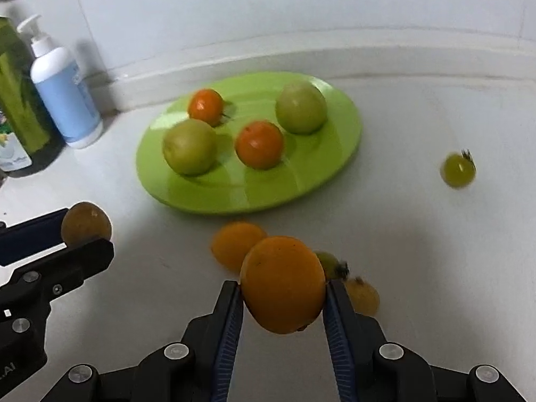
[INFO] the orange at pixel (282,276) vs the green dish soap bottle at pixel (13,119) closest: the orange
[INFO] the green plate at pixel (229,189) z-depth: 26.1 cm
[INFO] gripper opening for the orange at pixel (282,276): 2.9 cm
